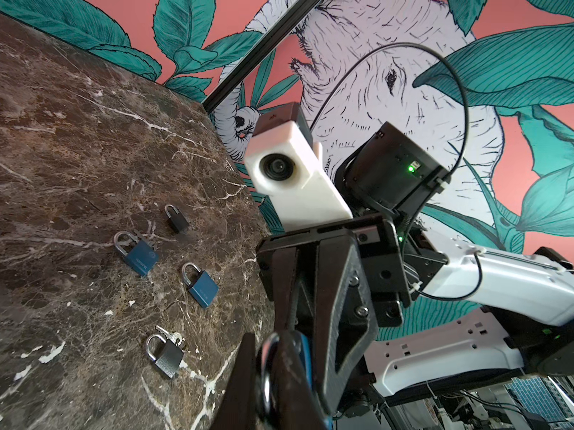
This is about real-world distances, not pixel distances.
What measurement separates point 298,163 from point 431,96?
25.63 inches

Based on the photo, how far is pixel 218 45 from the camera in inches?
25.67

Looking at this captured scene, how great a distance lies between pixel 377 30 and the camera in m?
0.644

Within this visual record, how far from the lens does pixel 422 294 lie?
0.893 feet

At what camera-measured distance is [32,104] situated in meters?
0.292

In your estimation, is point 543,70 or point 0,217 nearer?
point 0,217

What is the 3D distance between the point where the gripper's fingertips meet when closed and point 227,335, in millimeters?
344

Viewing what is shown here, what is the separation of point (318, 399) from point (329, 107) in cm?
71.2

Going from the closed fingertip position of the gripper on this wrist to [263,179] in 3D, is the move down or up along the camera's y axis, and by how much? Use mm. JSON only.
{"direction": "up", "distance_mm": 67}

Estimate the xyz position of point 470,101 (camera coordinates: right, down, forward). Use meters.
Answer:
(0.427, -0.251, 0.600)

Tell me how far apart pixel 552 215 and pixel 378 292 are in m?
0.665

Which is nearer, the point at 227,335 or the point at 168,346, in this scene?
the point at 168,346

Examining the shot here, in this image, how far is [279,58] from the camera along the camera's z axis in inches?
28.94

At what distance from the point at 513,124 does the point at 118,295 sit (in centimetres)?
82.0

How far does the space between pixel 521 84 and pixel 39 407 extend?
2.994 ft

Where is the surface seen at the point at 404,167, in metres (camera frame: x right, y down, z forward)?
(0.097, -0.038, 0.211)

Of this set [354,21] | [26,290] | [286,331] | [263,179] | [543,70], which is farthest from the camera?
[354,21]

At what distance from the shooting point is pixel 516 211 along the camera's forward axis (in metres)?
0.604

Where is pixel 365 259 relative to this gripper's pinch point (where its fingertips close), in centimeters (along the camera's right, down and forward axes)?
(6.1, -2.0, 7.2)

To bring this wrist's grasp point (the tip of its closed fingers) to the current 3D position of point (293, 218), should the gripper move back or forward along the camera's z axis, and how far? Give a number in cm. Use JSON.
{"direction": "forward", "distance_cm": 8.6}

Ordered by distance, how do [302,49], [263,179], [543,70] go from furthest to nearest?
[302,49] → [543,70] → [263,179]

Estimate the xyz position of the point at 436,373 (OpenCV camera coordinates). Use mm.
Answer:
(211, 212, 374)

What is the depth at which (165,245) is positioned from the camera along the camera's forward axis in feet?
1.227

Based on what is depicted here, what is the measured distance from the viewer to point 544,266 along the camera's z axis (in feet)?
1.027

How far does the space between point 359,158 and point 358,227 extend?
0.275 feet

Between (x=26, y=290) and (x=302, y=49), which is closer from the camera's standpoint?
(x=26, y=290)

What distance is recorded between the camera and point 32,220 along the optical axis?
23.9cm
